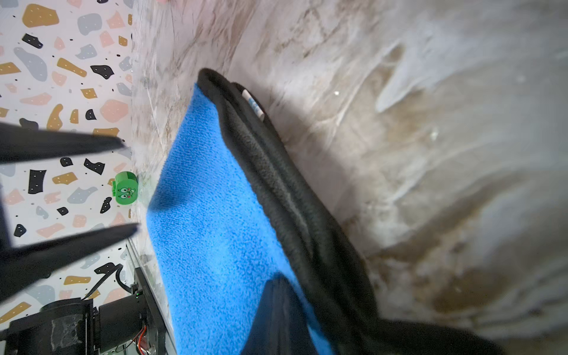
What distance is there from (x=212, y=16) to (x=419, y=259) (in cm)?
21.7

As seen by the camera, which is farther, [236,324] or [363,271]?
[236,324]

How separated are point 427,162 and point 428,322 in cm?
4.8

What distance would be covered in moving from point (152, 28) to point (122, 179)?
28.0 centimetres

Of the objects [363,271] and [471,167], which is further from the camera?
[363,271]

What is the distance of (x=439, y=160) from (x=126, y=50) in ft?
2.432

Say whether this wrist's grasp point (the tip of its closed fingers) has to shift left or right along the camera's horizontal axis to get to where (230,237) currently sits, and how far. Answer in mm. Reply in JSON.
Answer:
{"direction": "left", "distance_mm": 30}

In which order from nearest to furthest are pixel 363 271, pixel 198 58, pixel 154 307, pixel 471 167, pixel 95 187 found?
pixel 471 167 < pixel 363 271 < pixel 198 58 < pixel 154 307 < pixel 95 187

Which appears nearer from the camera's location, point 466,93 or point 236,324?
point 466,93

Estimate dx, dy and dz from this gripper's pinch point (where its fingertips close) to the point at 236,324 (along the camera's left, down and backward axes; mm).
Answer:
(25, 25, -14)

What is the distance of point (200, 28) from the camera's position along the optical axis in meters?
0.193

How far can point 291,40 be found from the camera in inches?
4.19

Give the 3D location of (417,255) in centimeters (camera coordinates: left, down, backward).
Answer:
(-4.6, 2.5, -6.6)

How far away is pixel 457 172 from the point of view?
59mm

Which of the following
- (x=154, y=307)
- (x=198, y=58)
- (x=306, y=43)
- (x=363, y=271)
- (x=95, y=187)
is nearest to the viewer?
(x=363, y=271)

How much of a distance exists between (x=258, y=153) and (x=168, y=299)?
13.4 centimetres

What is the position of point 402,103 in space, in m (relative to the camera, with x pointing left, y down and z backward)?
(-0.043, -0.024, -0.069)

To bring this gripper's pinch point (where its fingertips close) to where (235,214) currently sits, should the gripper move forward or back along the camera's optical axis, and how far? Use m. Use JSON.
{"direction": "forward", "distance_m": 0.018}

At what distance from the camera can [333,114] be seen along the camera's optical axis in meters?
0.088

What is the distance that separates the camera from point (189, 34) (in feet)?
0.700

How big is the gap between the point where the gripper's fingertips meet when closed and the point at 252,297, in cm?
1.8

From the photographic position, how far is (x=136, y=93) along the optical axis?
0.447 metres

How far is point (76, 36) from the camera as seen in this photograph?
47.7cm

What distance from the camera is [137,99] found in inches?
17.32

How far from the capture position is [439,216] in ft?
0.203

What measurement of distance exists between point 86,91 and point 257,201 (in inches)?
25.76

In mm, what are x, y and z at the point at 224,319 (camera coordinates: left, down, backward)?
(32, 78, -116)
